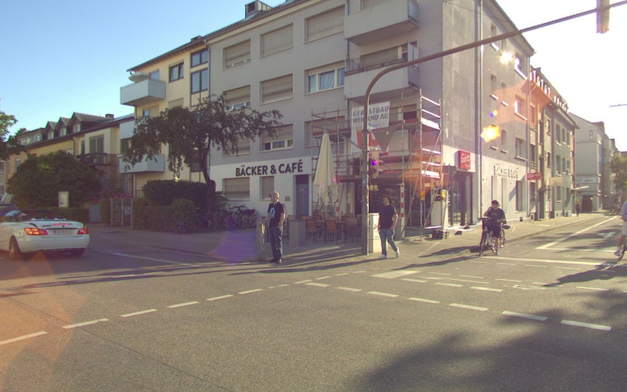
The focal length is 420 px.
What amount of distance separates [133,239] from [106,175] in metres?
23.1

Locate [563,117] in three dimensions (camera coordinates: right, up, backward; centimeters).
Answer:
(2481, 764, -4411)

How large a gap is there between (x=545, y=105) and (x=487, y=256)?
3050 centimetres

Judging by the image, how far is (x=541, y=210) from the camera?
119 ft

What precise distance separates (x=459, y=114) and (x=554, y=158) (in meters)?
25.1

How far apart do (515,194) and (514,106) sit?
5.61 meters

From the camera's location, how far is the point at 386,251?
1232 centimetres

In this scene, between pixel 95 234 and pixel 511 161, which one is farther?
pixel 511 161

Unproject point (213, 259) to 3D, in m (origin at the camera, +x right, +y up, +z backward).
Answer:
(-2.70, -1.65, -11.12)

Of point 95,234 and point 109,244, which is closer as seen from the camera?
point 95,234

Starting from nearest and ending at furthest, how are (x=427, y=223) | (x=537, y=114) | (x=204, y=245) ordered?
(x=204, y=245) → (x=427, y=223) → (x=537, y=114)

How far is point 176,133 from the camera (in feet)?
55.9

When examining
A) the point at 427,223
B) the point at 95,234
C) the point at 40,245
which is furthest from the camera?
the point at 427,223

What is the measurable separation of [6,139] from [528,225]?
37679 millimetres

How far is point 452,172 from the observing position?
1759cm

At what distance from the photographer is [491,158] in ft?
79.6

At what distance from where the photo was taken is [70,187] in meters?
30.0

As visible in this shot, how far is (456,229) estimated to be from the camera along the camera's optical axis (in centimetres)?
1971

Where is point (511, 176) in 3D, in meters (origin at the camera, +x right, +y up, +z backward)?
(12.40, 1.18, -27.61)

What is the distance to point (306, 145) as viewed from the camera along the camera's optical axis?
23.1m

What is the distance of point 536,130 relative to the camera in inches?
1359

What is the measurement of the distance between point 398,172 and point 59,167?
26019 millimetres

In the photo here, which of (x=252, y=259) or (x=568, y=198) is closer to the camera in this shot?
(x=252, y=259)
